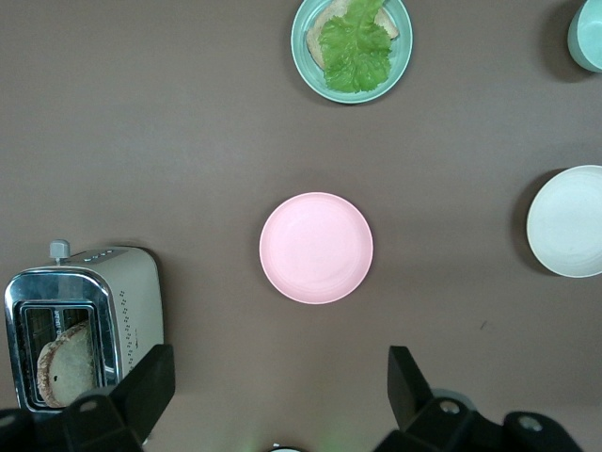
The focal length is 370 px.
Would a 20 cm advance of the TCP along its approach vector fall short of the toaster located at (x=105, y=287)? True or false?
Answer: true
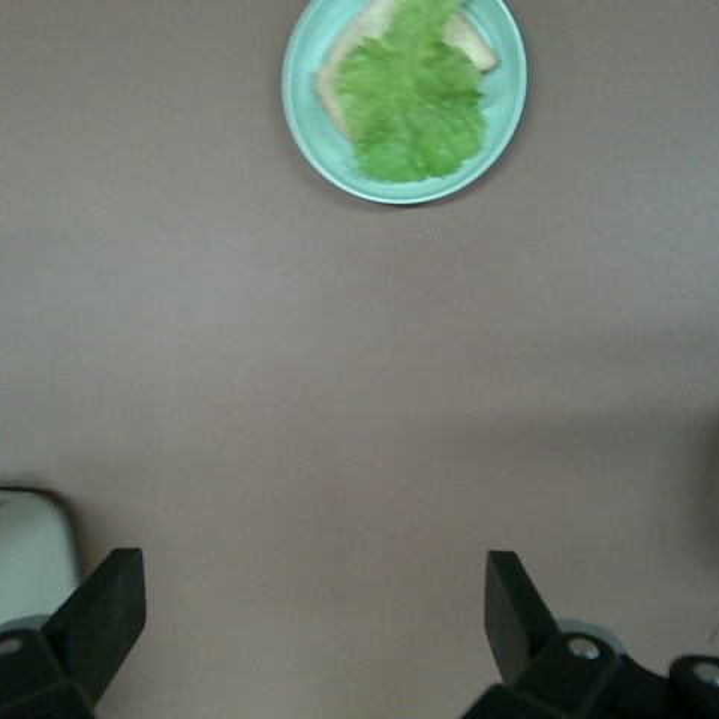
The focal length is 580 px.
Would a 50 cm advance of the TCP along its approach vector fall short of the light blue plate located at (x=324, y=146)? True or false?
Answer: false
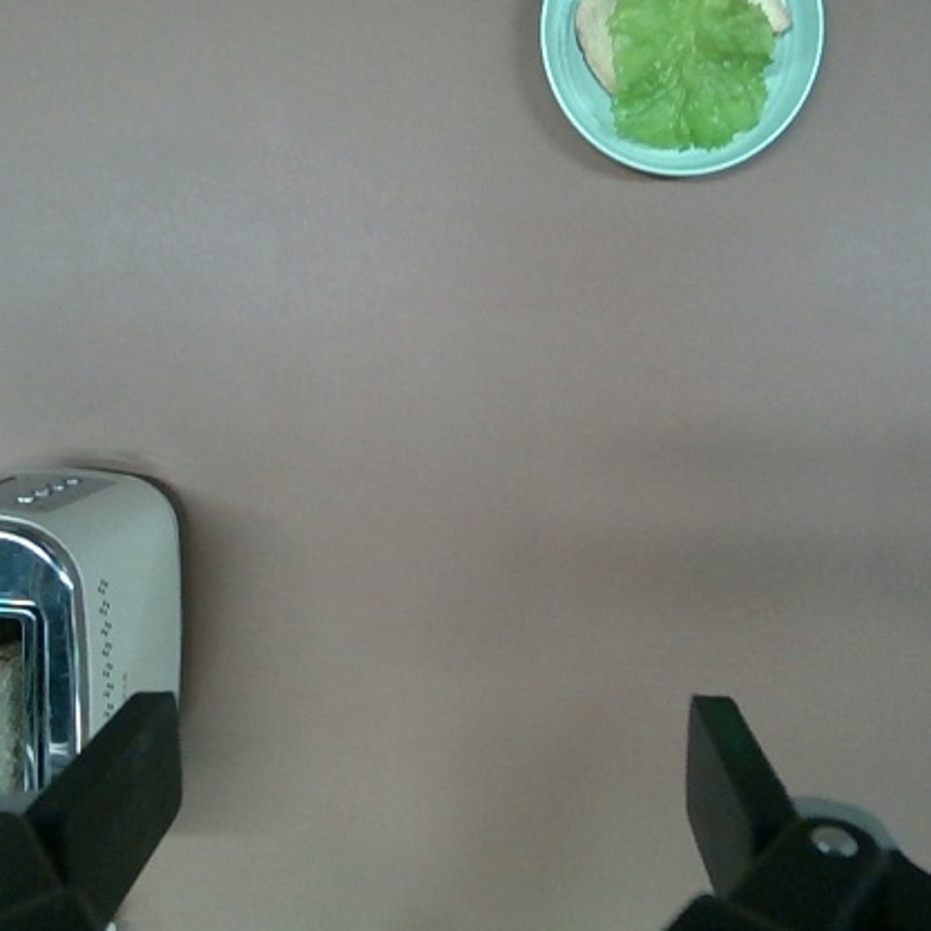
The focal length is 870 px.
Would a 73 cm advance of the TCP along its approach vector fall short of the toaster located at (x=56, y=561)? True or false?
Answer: false
